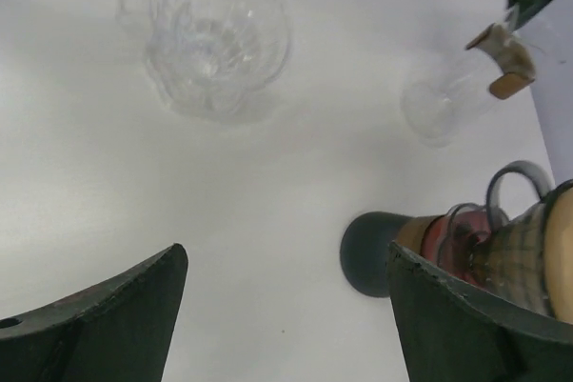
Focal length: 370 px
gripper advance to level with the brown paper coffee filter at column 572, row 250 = 1.9 cm.
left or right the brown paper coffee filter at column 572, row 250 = Right.
